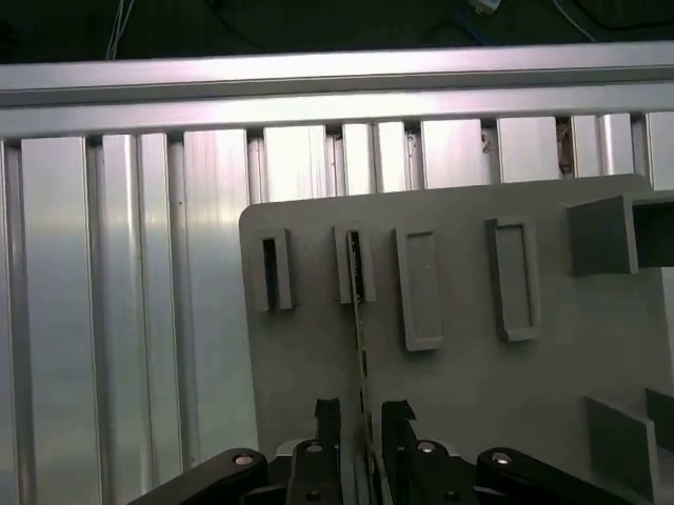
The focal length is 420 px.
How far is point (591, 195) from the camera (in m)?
0.21
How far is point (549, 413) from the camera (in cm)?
20.3
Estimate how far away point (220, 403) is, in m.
0.20
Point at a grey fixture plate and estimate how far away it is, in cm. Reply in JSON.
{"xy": [482, 389], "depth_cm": 20.2}
